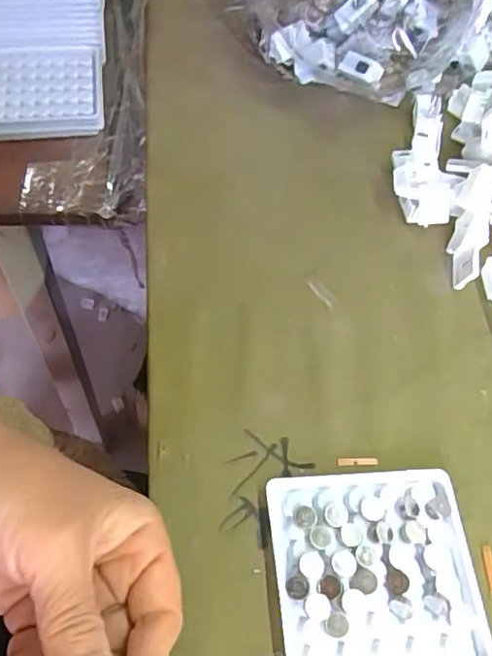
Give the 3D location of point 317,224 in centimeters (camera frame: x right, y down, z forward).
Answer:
(4.7, -6.8, 38.9)

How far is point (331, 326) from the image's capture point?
1.137 feet

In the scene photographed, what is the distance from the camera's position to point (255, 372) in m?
0.330

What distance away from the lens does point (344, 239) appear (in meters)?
0.381

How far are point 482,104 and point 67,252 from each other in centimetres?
84.6

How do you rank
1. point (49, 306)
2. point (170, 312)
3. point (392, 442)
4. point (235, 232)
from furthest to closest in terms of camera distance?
point (49, 306) → point (235, 232) → point (170, 312) → point (392, 442)

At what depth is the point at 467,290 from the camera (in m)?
0.366

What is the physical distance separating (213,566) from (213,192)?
251 mm

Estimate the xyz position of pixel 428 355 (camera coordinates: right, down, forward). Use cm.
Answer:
(10.5, 1.7, 33.8)

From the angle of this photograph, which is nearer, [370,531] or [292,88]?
[370,531]

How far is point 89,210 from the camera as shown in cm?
43.3

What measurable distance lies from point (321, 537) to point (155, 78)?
1.161ft

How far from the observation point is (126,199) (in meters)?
0.447

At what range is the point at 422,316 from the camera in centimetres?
35.2

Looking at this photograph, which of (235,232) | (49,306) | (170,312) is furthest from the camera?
(49,306)

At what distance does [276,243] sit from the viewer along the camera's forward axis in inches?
15.29

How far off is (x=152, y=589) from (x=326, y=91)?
37.8 cm

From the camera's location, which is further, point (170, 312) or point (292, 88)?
point (292, 88)

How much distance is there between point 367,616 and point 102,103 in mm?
419

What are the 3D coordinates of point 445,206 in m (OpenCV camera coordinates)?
(0.130, -0.079, 0.389)

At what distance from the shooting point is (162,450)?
29.6 centimetres

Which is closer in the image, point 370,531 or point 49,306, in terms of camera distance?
point 370,531

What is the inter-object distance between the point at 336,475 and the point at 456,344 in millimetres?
114
